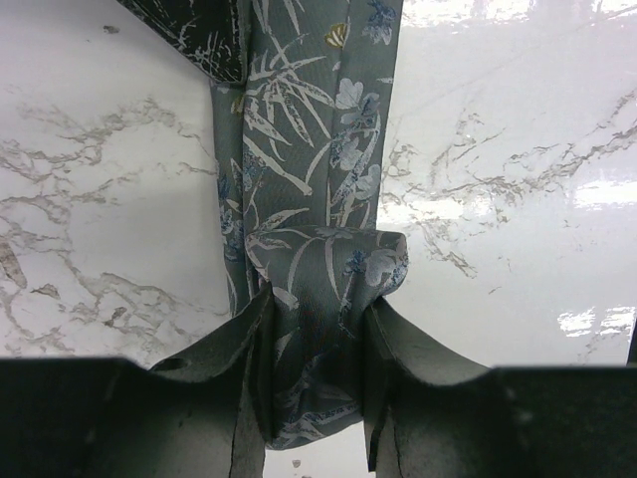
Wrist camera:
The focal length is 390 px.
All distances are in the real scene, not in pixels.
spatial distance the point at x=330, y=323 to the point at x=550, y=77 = 5.5 in.
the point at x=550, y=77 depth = 6.4 in.
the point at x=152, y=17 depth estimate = 4.8 in.
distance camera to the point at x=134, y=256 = 6.7 in.
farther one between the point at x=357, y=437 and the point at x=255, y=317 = The point at x=357, y=437.
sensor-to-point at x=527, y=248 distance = 7.3 in.
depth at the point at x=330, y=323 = 4.5 in.
